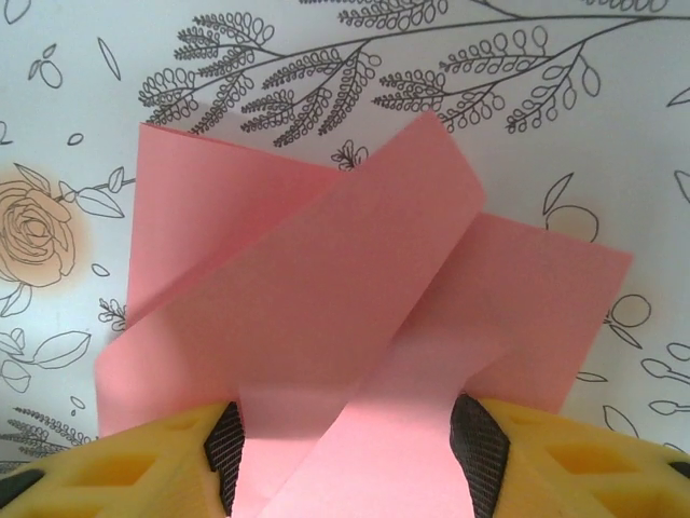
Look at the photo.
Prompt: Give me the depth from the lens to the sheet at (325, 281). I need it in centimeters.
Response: About 8.0 cm.

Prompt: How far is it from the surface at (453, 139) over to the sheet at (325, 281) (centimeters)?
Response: About 3.5 cm.

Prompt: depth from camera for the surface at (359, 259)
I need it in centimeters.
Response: About 7.8 cm.

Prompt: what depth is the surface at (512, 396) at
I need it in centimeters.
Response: About 8.9 cm.

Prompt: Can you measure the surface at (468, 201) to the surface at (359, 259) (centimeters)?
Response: About 2.2 cm.

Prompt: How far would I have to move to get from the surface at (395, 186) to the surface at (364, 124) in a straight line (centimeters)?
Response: About 1.4 cm.

